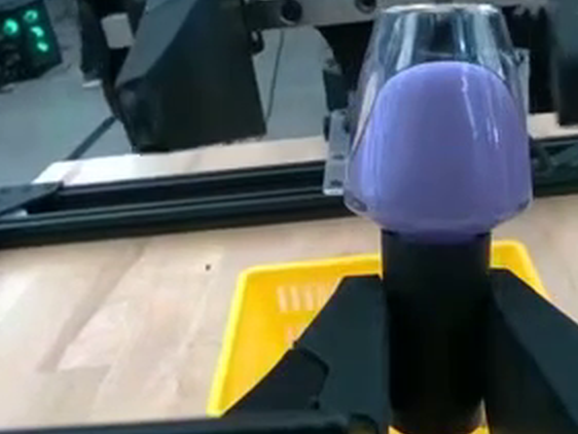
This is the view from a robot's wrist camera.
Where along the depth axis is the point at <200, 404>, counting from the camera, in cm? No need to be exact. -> Roughly 37 centimetres
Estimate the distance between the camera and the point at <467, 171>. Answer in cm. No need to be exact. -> Roughly 7 centimetres
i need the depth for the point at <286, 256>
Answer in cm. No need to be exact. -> Roughly 49 centimetres
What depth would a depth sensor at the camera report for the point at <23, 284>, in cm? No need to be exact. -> Roughly 51 centimetres
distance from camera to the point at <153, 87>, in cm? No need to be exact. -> Roughly 12 centimetres
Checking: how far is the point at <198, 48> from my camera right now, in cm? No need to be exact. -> Roughly 14 centimetres
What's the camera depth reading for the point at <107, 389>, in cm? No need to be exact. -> Roughly 39 centimetres
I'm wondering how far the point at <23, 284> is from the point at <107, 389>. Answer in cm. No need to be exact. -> Roughly 16 centimetres
